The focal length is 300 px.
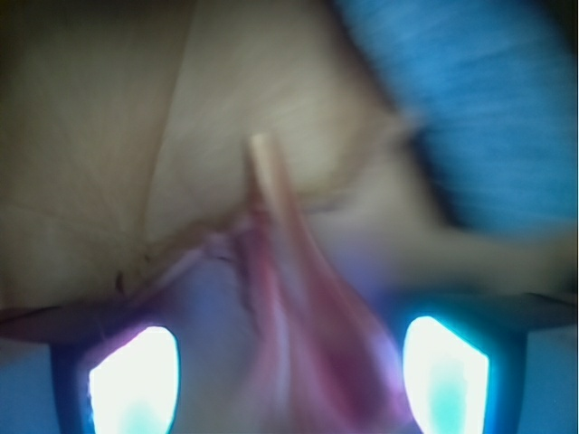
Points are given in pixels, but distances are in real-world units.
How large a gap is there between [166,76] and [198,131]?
16mm

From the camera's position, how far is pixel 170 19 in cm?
7.3

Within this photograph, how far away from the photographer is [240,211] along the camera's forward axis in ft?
0.25

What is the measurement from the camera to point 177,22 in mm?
73

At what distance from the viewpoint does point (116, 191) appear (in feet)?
0.25

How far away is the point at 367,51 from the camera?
0.239 feet

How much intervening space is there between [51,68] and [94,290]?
0.06 metres

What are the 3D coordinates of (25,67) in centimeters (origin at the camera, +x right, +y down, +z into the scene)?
(-6.7, -4.1, 7.2)

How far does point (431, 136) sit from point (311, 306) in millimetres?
53

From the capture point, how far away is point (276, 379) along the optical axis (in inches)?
3.17

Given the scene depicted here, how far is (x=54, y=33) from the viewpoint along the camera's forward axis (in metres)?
0.07

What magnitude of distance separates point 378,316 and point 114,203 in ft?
0.25

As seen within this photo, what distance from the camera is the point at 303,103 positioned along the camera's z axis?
0.07 meters

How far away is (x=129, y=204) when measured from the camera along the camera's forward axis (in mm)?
75

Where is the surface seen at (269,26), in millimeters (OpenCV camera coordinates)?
(-2, -49, 73)

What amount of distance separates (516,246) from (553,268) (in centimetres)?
1.5

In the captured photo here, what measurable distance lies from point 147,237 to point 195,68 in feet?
0.15

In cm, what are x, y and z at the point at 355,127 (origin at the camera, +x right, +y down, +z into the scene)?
(2.0, -2.4, 7.5)
